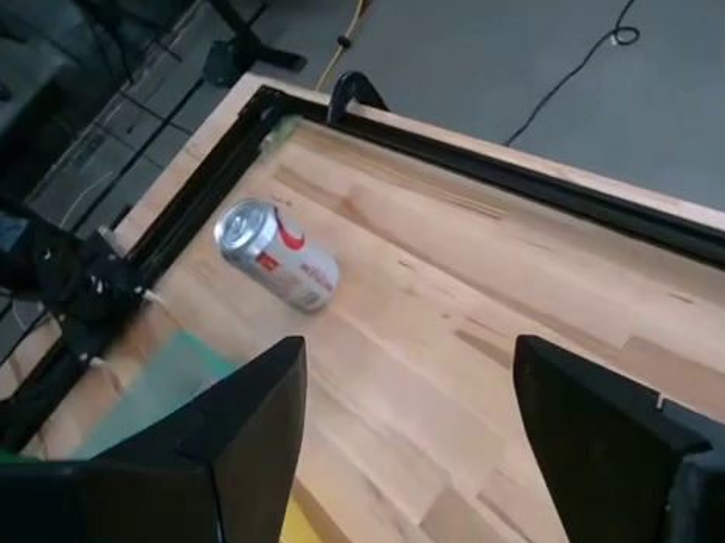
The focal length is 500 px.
Of the surface at (13, 89) and the surface at (33, 225), nearest the camera position is the surface at (33, 225).
Out of the surface at (92, 399) and the surface at (97, 55), the one further from the camera is the surface at (97, 55).
In camera coordinates, the surface at (570, 109) has a depth of 1571 mm.
The range from the camera to the surface at (373, 48) is 2255 mm.
The camera's distance to the surface at (67, 307) comes out to 625 mm.
